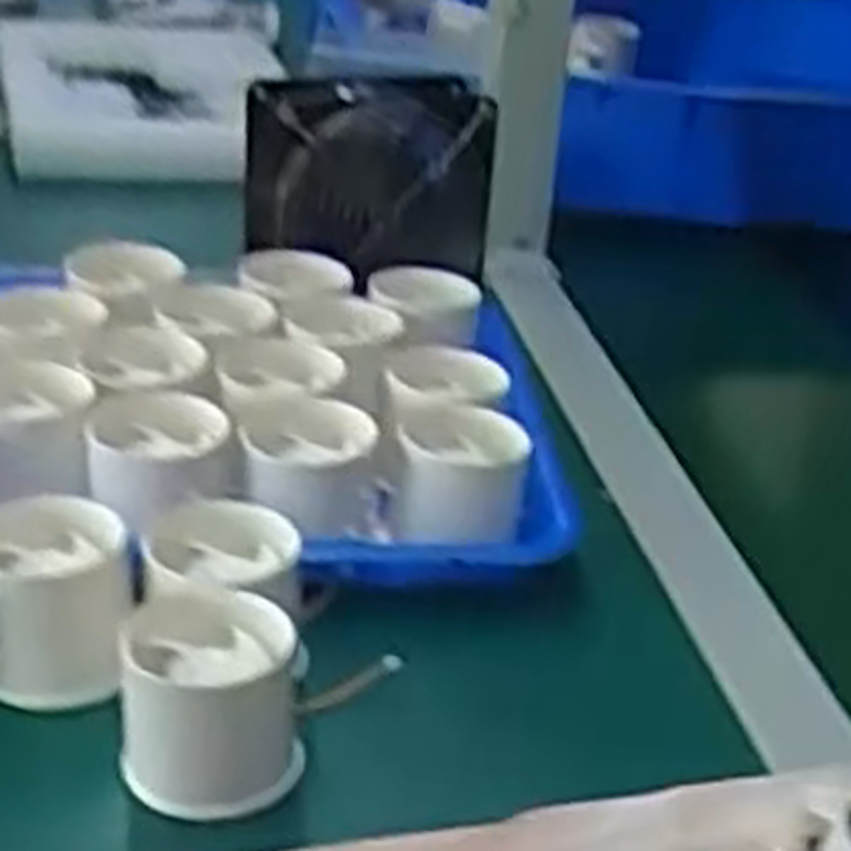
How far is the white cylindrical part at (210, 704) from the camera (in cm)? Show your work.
Endpoints: (210, 585), (210, 822)
Real size: about 7.5 cm
Apparent size = 822 - 585 = 237 px
Focal length: about 1530 px
Depth = focal length * real size / apparent size = 1530 * 7.5 / 237 = 48.4 cm
